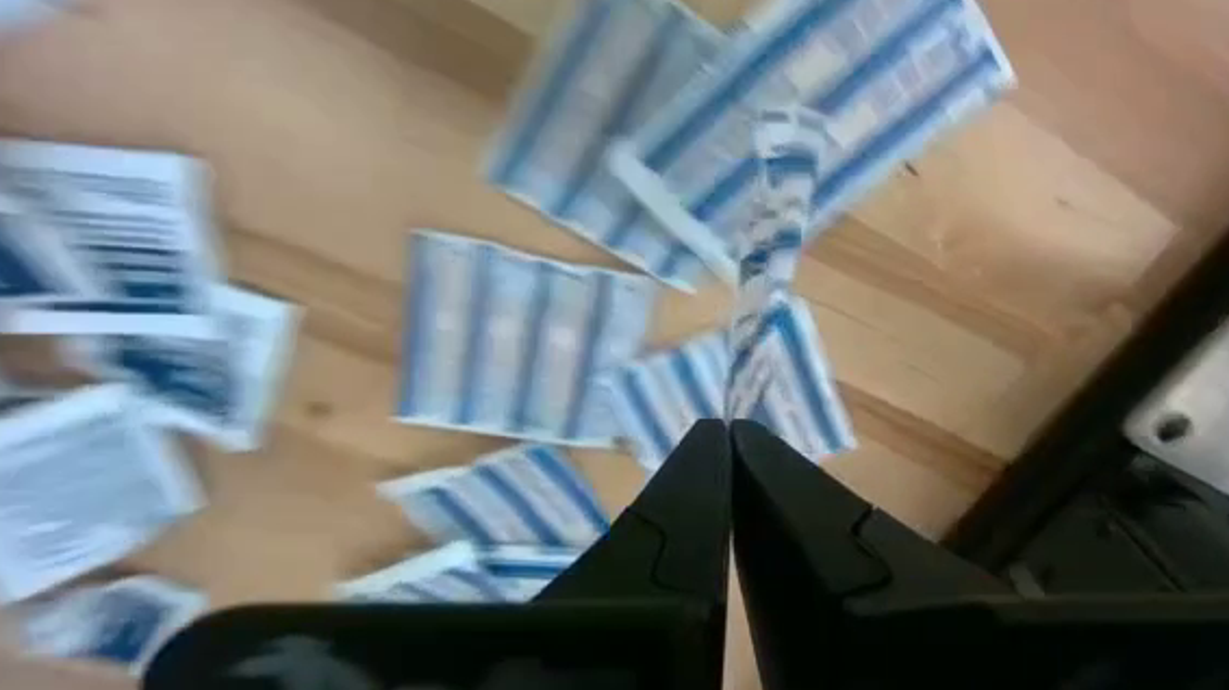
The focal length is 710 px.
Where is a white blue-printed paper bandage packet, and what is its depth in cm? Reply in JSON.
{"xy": [628, 48], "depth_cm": 16.5}
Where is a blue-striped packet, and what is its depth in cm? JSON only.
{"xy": [522, 322], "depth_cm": 19.6}
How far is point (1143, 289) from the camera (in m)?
0.210
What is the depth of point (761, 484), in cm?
8.2
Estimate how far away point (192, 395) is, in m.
0.192
